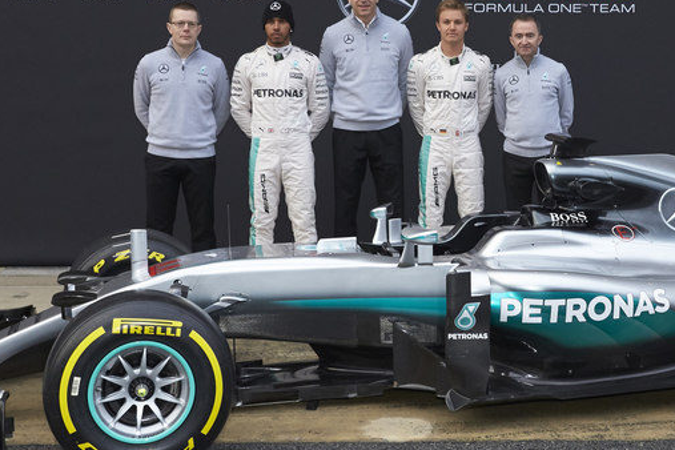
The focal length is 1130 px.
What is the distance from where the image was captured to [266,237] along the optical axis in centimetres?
729

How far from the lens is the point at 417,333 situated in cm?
457

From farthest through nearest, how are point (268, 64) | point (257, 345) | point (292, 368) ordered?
point (268, 64) > point (257, 345) > point (292, 368)

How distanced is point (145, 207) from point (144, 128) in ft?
1.86

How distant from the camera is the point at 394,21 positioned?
24.0 feet

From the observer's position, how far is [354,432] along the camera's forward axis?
451 cm

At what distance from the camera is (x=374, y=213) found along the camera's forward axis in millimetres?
4755

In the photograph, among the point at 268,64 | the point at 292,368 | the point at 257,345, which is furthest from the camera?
the point at 268,64

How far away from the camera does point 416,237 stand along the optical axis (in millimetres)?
5137

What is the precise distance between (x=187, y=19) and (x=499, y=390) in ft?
12.0

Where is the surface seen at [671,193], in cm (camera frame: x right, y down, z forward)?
(148, -14, 490)

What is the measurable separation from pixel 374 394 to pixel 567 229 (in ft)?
3.57

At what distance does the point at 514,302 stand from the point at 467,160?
2706 millimetres

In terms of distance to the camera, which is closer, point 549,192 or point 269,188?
point 549,192

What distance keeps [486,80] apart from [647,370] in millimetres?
3019

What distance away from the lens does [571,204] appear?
4.96m

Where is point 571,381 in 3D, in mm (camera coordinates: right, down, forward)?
(931, 624, 4452)

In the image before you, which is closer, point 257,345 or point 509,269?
point 509,269

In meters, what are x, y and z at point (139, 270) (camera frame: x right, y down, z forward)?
(-0.79, 0.18, 4.68)

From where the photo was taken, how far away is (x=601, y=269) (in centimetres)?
475

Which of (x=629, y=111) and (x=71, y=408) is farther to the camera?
(x=629, y=111)

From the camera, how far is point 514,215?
5.28 metres

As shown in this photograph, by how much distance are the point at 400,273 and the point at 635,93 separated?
4105 millimetres
